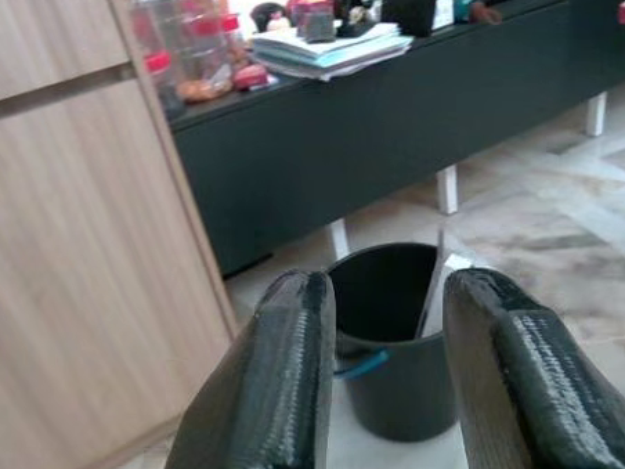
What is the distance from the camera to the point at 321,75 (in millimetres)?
1101

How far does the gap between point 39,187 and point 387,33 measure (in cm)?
72.8

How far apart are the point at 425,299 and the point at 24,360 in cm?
69.3

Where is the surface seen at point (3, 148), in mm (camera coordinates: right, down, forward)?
(-398, -110, 749)

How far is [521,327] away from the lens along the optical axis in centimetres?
7.0

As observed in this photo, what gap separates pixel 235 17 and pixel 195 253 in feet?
1.892

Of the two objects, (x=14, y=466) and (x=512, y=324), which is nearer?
(x=512, y=324)

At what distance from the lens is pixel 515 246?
4.673 ft

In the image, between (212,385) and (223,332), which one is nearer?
(212,385)

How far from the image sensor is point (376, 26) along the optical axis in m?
1.188

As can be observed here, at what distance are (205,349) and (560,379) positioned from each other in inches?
39.57

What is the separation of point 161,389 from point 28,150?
1.524 ft

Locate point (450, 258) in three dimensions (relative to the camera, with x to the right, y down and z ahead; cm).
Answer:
(23.7, 4.2, 95.7)

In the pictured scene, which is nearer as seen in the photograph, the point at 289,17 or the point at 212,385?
the point at 212,385

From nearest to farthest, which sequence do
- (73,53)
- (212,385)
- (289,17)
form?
(212,385)
(73,53)
(289,17)

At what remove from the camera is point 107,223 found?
2.804ft

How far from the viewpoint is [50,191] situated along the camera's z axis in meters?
0.799

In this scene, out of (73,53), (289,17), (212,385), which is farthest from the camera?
(289,17)

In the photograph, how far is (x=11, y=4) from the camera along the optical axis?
2.282 ft

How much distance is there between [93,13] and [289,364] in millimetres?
792

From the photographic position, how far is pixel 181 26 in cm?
109.5

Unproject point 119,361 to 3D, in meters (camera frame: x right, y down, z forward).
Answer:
(-0.318, 0.211, 0.941)

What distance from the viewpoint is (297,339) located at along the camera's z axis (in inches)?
2.86
